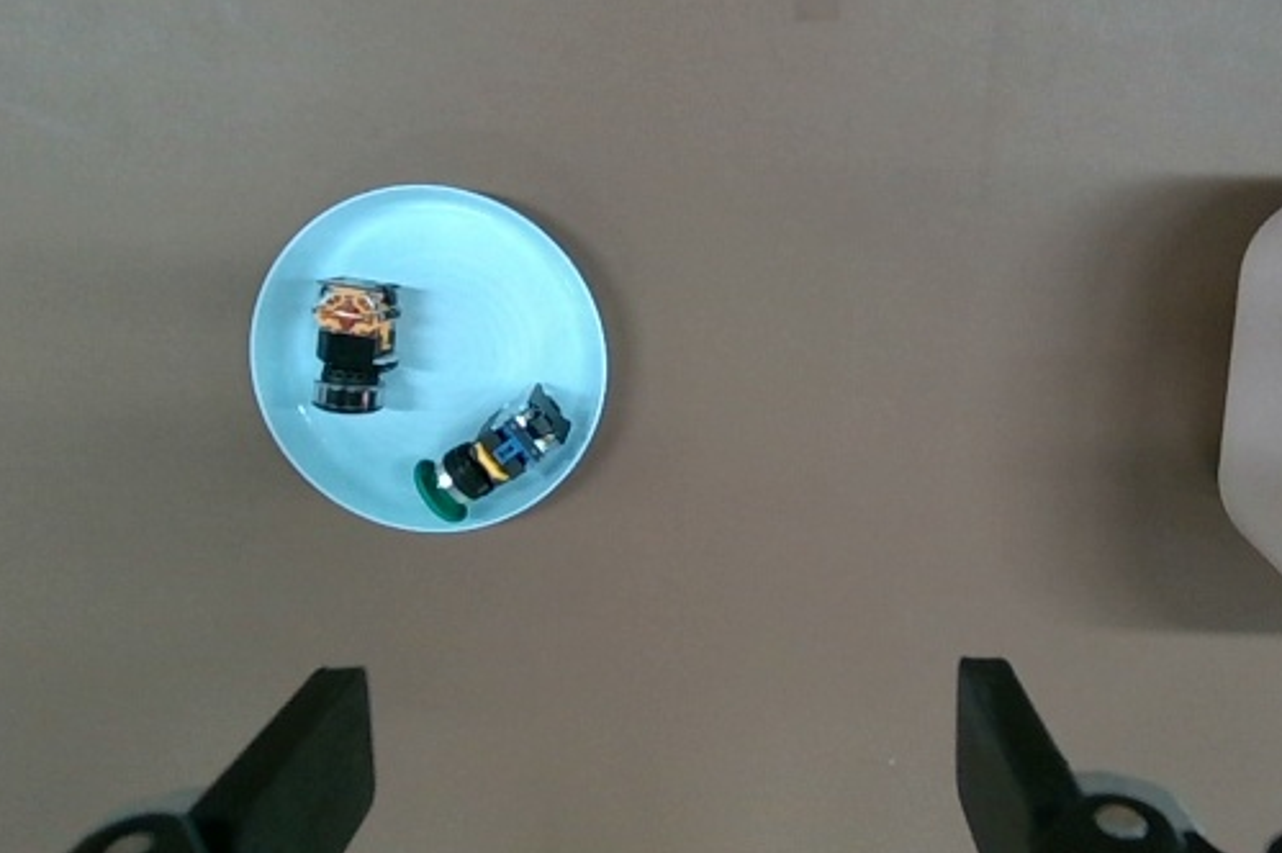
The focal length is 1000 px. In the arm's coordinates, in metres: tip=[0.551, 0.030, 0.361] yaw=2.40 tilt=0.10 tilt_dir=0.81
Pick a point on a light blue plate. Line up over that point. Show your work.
Light blue plate: at (499, 317)
Going straight down, the gripper lands at: (713, 299)
Error right in the image ≈ -0.114 m
Error up in the image ≈ -0.007 m
Image right, in the arm's axes = (cos(yaw), sin(yaw)) = (cos(2.40), sin(2.40)) = (-0.737, 0.675)
Image up, in the arm's axes = (-sin(yaw), cos(yaw)) = (-0.675, -0.737)
Move = error right × image right + error up × image up = -0.114 × (-0.737, 0.675) + (-0.007) × (-0.675, -0.737) = (0.089, -0.072) m
New position = tip + move = (0.551, 0.030) + (0.089, -0.072) = (0.640, -0.042) m
Distance to move = √(0.089² + (-0.072)²) = 0.114 m
Lined up already (within 0.02 m)? 0.114 ≥ 0.02, so no
